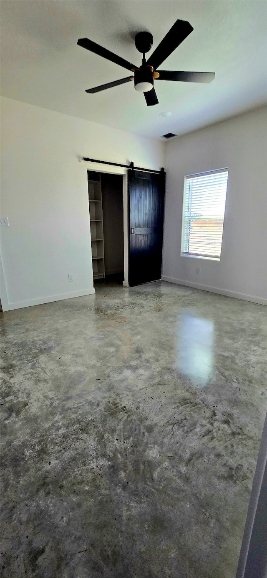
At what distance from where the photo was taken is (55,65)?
8.00ft

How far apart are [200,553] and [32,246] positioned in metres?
3.73

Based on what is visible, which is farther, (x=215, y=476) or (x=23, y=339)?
(x=23, y=339)

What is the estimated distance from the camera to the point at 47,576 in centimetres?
91

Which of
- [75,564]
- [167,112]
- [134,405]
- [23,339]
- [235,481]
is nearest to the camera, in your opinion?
[75,564]

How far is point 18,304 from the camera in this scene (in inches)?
146

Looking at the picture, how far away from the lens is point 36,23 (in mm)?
1965

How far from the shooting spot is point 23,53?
7.47 ft

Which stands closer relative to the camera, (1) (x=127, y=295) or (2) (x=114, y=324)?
(2) (x=114, y=324)

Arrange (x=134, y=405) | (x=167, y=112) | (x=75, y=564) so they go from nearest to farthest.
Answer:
(x=75, y=564) → (x=134, y=405) → (x=167, y=112)

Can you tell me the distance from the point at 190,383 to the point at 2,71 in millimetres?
3709

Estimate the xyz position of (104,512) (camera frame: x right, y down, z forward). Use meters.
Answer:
(-0.14, 1.05, 1.11)

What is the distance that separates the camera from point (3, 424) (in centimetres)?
158

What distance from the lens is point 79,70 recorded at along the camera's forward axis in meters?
2.52

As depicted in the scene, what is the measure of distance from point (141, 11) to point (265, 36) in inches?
44.5

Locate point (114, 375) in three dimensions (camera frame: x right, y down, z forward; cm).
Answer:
(-16, 76, 208)

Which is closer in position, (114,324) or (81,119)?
(114,324)

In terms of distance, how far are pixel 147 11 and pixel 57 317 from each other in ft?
10.6

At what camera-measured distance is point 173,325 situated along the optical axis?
3070 millimetres

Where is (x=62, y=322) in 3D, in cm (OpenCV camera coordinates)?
(-96, 46, 321)

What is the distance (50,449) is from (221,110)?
452cm

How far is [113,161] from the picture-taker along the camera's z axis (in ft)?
14.1

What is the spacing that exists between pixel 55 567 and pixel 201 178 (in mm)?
5063
